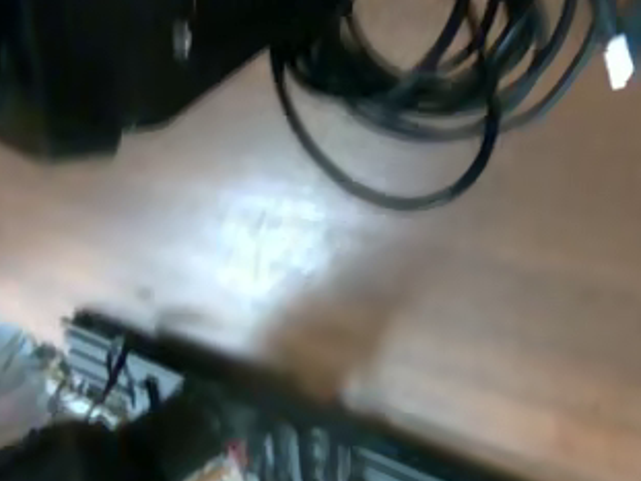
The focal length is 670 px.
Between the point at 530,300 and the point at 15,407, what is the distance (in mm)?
2770

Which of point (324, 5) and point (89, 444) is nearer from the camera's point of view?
point (324, 5)

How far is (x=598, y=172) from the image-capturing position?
304 millimetres

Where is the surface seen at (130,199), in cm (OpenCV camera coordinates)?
(-14.9, -3.4, 56.0)

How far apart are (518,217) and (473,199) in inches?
1.08

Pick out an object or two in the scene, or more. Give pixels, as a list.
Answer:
- cables (460, 27)

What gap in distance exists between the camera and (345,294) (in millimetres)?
441

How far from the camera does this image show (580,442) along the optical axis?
0.361 m

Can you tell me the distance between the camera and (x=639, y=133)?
285 millimetres

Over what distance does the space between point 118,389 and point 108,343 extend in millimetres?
41

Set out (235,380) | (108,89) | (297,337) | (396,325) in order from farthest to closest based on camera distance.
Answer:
(235,380)
(297,337)
(396,325)
(108,89)

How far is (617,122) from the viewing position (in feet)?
0.953

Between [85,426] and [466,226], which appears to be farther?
[85,426]

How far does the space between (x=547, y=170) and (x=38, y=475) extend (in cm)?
28.1

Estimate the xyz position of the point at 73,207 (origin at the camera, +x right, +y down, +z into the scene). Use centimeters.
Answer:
(-21.5, -3.0, 62.3)

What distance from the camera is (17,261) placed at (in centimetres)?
72.8

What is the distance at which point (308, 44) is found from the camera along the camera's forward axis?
0.651 feet

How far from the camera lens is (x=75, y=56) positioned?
0.125 m
